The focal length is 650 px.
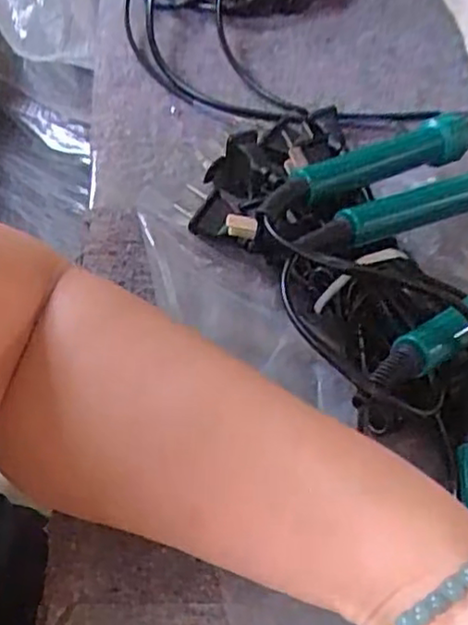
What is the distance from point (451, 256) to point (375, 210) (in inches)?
2.72

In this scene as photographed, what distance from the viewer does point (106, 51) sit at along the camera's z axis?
1.465ft

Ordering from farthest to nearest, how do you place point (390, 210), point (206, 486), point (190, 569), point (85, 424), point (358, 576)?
point (390, 210)
point (190, 569)
point (85, 424)
point (206, 486)
point (358, 576)

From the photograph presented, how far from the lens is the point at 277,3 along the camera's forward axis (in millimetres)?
447

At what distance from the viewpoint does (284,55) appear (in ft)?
1.44

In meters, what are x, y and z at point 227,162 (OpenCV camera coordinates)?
(-0.004, -0.079, 0.358)

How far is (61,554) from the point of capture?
26.1 centimetres

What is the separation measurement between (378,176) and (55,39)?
1.088 ft

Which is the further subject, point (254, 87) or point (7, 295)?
point (254, 87)

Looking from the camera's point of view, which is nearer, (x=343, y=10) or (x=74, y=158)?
(x=343, y=10)

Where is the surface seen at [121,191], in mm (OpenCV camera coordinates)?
(-64, -68, 375)

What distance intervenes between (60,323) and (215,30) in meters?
0.29

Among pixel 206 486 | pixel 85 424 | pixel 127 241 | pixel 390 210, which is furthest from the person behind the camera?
pixel 127 241

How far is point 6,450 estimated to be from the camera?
0.25m

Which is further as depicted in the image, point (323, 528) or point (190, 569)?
point (190, 569)

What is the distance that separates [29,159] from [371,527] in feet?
2.09

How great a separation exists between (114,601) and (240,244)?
183 millimetres

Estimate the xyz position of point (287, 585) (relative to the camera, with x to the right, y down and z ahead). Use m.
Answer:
(0.017, 0.088, 0.204)

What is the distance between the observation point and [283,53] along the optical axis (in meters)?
0.44

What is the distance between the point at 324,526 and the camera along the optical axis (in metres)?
0.19

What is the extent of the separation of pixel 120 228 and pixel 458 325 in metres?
0.19

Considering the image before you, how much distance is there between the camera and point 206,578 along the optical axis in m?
0.26

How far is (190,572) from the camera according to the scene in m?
0.26
